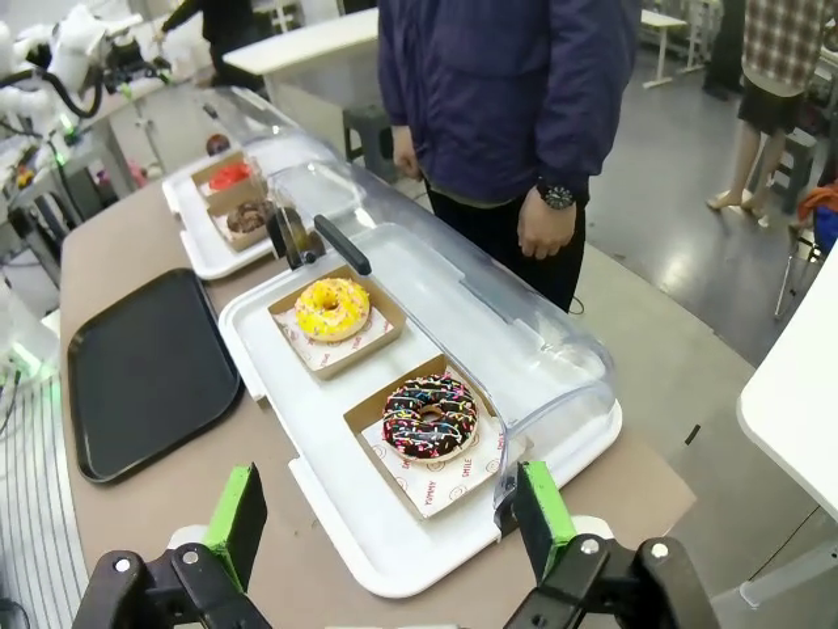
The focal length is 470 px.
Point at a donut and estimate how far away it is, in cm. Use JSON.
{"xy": [432, 413], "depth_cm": 45.6}
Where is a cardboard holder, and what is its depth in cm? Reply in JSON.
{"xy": [380, 341], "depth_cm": 54.8}
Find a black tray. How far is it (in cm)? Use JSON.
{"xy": [152, 376], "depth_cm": 58.2}
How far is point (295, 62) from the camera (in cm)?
140.6
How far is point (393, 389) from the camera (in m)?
0.493
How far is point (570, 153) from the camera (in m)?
0.588
